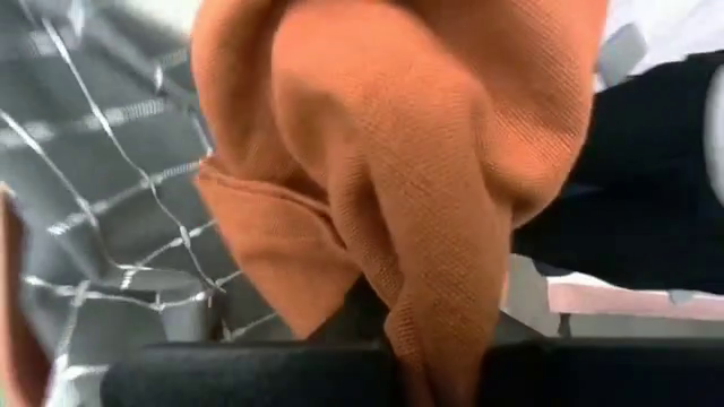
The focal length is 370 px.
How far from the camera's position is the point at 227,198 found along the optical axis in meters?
0.111

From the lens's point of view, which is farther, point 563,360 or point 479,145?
point 479,145

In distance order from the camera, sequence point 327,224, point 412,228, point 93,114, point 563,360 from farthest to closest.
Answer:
point 93,114, point 327,224, point 412,228, point 563,360

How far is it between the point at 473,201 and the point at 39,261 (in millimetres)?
158

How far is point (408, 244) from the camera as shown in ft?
0.216

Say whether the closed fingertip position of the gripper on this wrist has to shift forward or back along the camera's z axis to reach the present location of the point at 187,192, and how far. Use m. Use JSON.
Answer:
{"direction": "forward", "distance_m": 0.055}

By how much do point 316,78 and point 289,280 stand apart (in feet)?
0.197

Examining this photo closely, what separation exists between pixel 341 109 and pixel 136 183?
12.9cm

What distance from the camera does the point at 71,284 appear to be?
0.458 ft

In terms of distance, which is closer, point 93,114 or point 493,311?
point 493,311

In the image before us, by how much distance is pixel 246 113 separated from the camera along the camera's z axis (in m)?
0.098

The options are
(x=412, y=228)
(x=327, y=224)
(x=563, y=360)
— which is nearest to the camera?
(x=563, y=360)

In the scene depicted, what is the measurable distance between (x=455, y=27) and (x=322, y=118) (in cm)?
3.2

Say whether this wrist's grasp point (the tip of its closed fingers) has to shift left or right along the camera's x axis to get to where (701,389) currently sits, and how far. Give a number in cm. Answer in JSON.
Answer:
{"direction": "right", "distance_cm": 2.3}

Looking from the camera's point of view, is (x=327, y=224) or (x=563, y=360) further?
(x=327, y=224)

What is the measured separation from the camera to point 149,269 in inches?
6.05

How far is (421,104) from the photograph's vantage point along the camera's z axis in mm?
66

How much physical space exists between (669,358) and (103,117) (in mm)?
191

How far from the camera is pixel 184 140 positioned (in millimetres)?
167

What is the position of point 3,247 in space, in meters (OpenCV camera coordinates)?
(-0.126, 0.014, 0.127)

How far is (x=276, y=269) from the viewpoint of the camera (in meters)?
0.108

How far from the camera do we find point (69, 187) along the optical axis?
143 millimetres

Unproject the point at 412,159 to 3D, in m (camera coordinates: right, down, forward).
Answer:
(0.008, -0.008, 0.065)

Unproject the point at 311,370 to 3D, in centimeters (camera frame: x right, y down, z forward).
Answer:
(-0.5, 1.6, 3.5)

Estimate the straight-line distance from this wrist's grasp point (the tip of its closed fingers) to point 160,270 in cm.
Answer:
10.8

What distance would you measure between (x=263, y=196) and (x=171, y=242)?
8.0 centimetres

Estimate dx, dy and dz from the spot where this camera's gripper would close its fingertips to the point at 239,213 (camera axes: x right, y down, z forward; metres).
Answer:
(-0.048, -0.017, 0.000)
